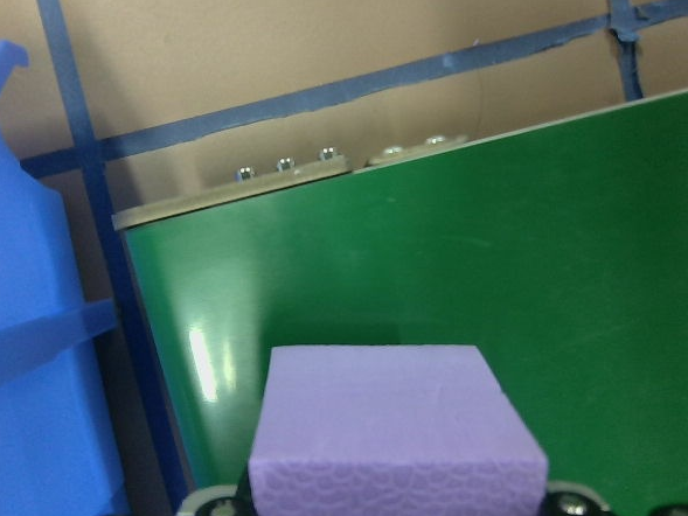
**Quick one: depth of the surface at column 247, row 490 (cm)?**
11.9 centimeters

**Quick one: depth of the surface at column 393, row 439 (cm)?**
11.9 centimeters

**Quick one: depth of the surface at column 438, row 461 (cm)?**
11.3 centimeters

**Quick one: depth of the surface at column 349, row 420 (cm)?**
12.5 centimeters

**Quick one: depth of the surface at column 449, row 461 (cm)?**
11.3 centimeters

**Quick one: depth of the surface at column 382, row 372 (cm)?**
14.7 centimeters

